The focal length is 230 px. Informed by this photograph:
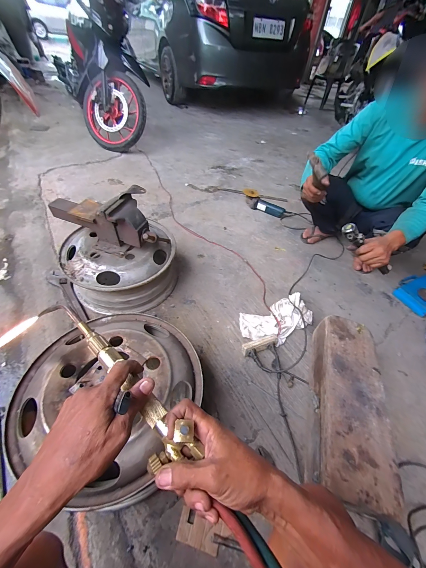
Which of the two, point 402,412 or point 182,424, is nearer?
point 182,424

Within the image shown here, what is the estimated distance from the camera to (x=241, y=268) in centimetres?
115.5

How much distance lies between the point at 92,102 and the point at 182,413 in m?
2.660

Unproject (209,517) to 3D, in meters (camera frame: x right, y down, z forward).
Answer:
(-0.003, 0.248, 0.246)

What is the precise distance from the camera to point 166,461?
0.892 feet

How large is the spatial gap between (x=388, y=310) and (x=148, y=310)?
3.491ft

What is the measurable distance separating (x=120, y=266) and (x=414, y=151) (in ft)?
3.892

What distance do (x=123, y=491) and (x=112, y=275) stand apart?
84.8 centimetres

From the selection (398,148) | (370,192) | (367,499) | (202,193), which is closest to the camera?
(367,499)

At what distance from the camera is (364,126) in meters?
0.944

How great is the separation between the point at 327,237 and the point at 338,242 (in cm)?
6.7

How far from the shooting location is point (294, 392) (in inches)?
30.44

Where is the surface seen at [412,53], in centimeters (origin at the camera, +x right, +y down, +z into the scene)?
(64.9, -74.9, 75.3)

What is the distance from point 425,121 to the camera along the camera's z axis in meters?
0.820

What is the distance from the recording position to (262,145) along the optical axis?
2.508 meters

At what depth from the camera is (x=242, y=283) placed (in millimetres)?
1088

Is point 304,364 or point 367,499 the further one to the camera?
point 304,364

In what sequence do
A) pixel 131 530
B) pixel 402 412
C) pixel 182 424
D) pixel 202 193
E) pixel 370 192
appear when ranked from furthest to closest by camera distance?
pixel 202 193 → pixel 370 192 → pixel 402 412 → pixel 131 530 → pixel 182 424

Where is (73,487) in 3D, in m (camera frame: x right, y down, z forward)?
(-0.135, 0.197, 0.225)

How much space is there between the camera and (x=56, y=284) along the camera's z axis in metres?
0.983

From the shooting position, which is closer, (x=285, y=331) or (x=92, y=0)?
(x=285, y=331)

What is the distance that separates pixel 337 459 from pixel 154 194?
5.466 ft

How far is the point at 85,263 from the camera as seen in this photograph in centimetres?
83.2
